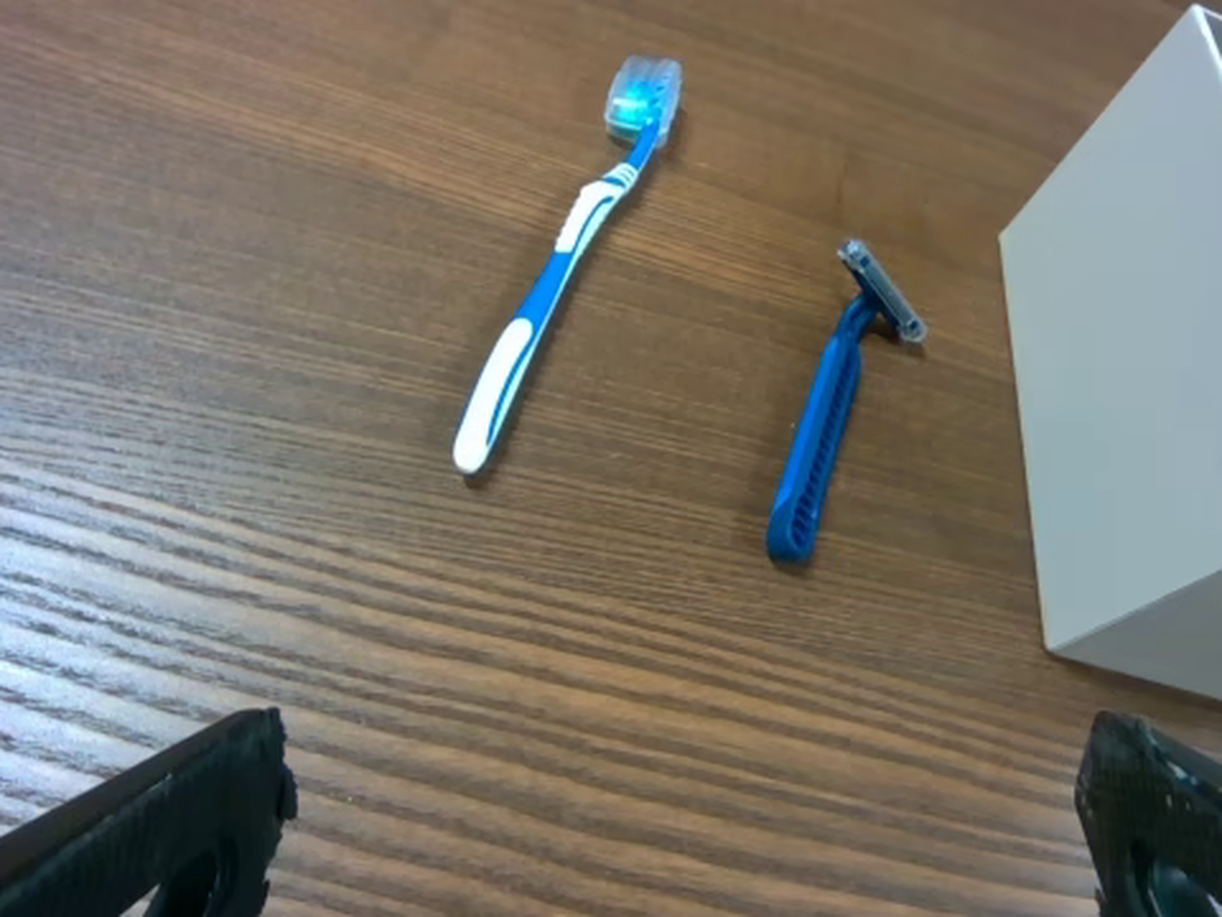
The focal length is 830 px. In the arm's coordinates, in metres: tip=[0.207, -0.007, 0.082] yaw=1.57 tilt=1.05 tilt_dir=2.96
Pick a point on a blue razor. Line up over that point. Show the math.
Blue razor: at (803, 487)
Where the gripper would land: (543, 855)
Error right in the picture ≈ 0.061 m
Error up in the picture ≈ 0.095 m
Picture right, in the arm's axes = (cos(yaw), sin(yaw)) = (cos(1.57), sin(1.57)) = (0.001, 1.000)
Picture up, in the arm's axes = (-sin(yaw), cos(yaw)) = (-1.000, 0.001)
Move = error right × picture right + error up × picture up = 0.061 × (0.001, 1.000) + 0.095 × (-1.000, 0.001) = (-0.095, 0.061) m
New position = tip + move = (0.207, -0.007) + (-0.095, 0.061) = (0.112, 0.054) m
Length of the move = √((-0.095)² + 0.061²) = 0.113 m
Lined up already (within 0.02 m)? 0.113 ≥ 0.02, so no
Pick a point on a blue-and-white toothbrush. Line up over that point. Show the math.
Blue-and-white toothbrush: at (645, 90)
Where the gripper would land: (543, 855)
Error right in the picture ≈ 0.010 m
Error up in the picture ≈ 0.253 m
Picture right, in the arm's axes = (cos(yaw), sin(yaw)) = (cos(1.57), sin(1.57)) = (0.001, 1.000)
Picture up, in the arm's axes = (-sin(yaw), cos(yaw)) = (-1.000, 0.001)
Move = error right × picture right + error up × picture up = 0.010 × (0.001, 1.000) + 0.253 × (-1.000, 0.001) = (-0.253, 0.010) m
New position = tip + move = (0.207, -0.007) + (-0.253, 0.010) = (-0.046, 0.003) m
Length of the move = √((-0.253)² + 0.010²) = 0.253 m
Lined up already (within 0.02 m)? 0.253 ≥ 0.02, so no
